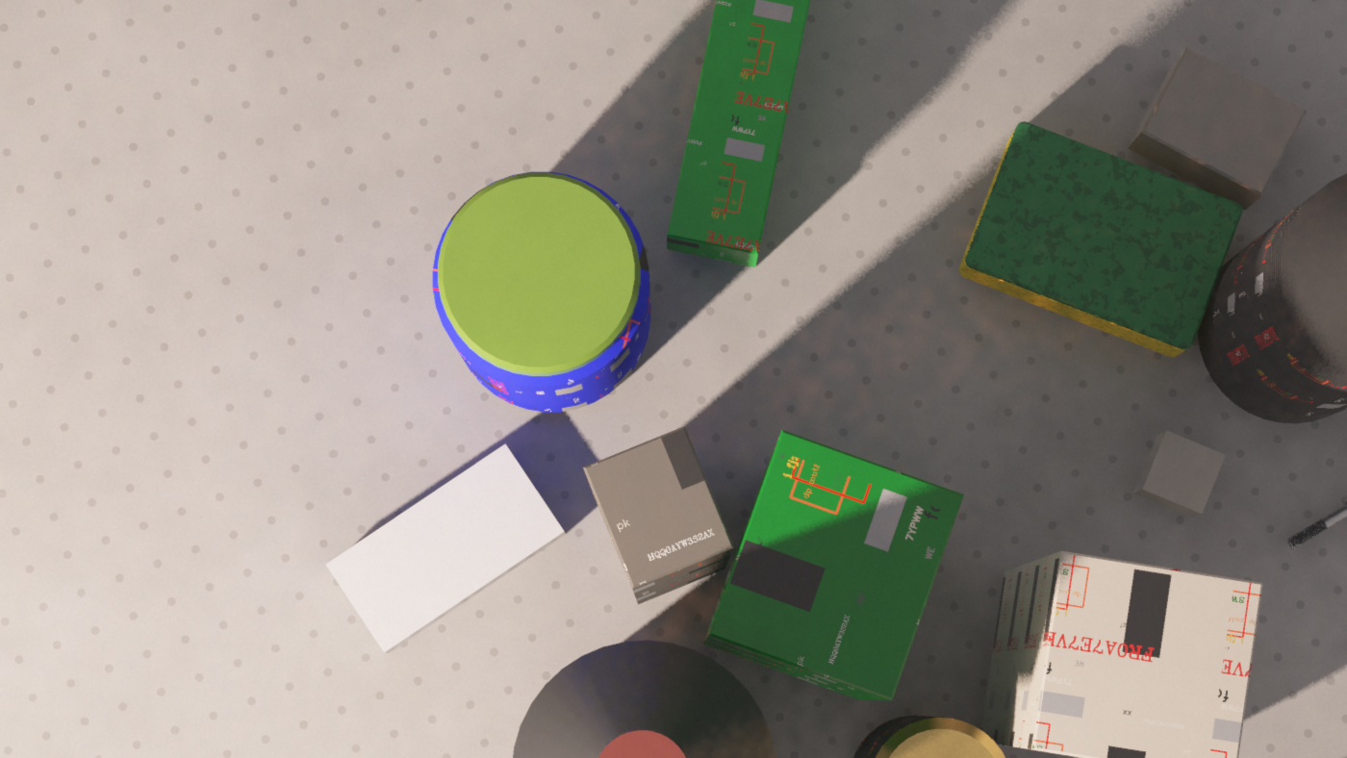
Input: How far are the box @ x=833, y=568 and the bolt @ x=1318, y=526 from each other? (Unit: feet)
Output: 0.9 ft
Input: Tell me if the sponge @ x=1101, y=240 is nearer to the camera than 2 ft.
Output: no
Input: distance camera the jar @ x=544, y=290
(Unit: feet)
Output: 3.9 ft
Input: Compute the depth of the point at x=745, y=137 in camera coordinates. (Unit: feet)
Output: 4.3 ft
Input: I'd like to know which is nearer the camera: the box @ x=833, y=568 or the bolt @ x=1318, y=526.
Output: the box
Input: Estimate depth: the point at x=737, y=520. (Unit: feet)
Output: 4.4 ft
